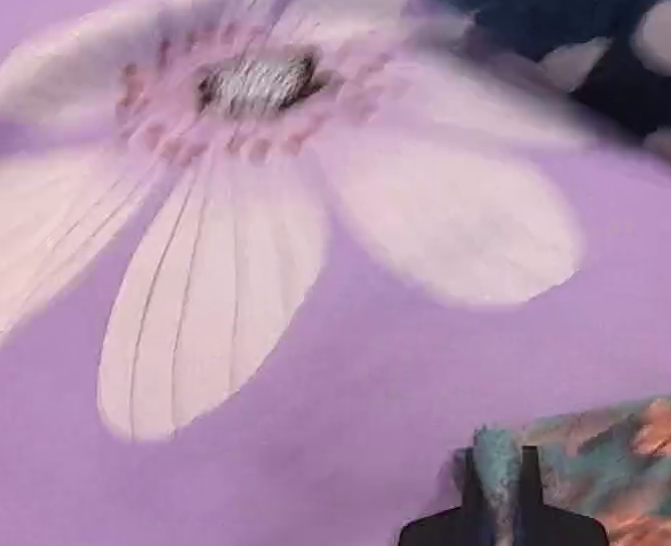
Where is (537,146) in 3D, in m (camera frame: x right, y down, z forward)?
(0.069, -0.045, 0.205)

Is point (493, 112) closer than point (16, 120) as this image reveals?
No

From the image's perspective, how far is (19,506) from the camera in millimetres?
121

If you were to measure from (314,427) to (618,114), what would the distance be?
0.198 meters

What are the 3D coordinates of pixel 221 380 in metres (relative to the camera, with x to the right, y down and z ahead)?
(-0.026, 0.023, 0.137)

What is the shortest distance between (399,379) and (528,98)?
0.508 feet

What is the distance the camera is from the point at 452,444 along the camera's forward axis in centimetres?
12.8

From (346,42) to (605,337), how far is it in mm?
161

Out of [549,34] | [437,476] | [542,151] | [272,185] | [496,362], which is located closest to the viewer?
[437,476]

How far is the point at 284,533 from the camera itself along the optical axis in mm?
116

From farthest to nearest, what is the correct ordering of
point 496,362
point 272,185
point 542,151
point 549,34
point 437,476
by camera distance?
point 549,34 > point 542,151 > point 272,185 > point 496,362 > point 437,476

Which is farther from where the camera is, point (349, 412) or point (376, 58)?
point (376, 58)

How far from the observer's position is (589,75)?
0.239 metres

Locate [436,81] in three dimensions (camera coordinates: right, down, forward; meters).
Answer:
(0.037, -0.075, 0.234)

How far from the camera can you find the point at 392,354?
141mm

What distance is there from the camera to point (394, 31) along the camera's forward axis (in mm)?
258

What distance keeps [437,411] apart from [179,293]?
0.070 m

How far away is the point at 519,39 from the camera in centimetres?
24.8

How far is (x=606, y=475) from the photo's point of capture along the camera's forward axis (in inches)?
4.64

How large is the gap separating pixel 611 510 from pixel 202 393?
9.2 centimetres

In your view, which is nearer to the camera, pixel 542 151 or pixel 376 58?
pixel 542 151

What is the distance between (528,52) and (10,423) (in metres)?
0.239

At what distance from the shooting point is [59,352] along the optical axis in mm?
145
